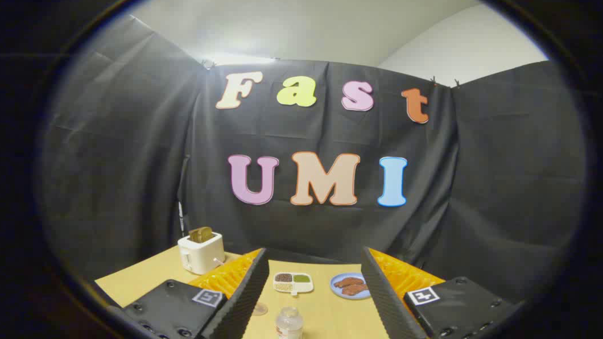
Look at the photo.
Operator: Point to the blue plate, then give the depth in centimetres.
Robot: 342,291, 53.4 centimeters
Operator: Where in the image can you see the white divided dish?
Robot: 293,282
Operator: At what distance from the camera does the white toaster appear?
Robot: The white toaster has a depth from the camera of 56.7 centimeters.
